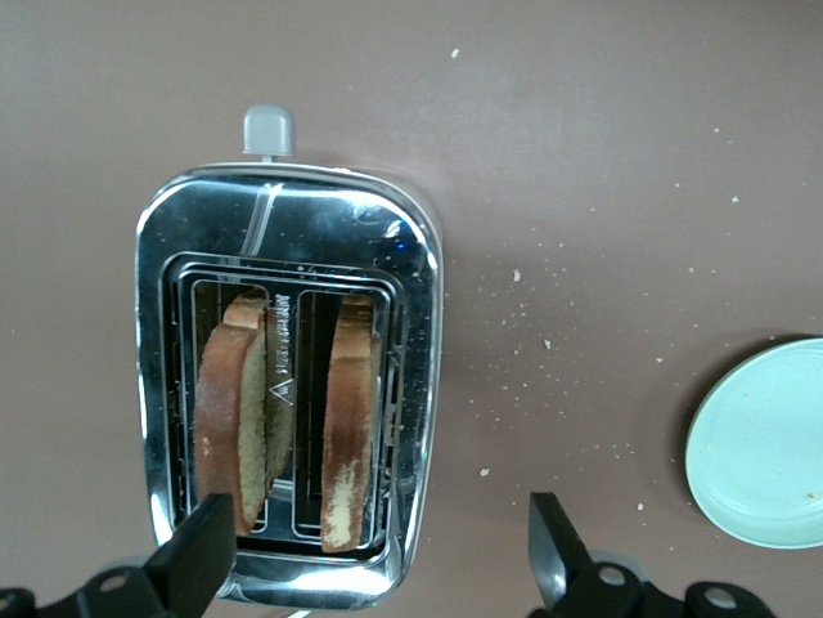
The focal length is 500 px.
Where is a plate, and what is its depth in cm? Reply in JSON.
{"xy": [755, 434], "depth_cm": 43.8}
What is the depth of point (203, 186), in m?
0.22
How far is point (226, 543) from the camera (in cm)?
14.4
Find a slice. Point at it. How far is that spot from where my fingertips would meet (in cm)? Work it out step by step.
Where the fingertips would meet: pixel (384, 503), depth ≈ 16.4 cm
Slice: pixel (355, 350), depth ≈ 22.9 cm
Ahead = object depth - fingertip depth = 22.9 - 16.4 = 6.5 cm
Right of the fingertips ≈ -1.7 cm
Down from the fingertips ≈ -4.6 cm
Straight-line distance = √(ahead² + right² + down²) = √(6.5² + (-1.7)² + (-4.6)²) = 8.1 cm
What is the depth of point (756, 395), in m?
0.43
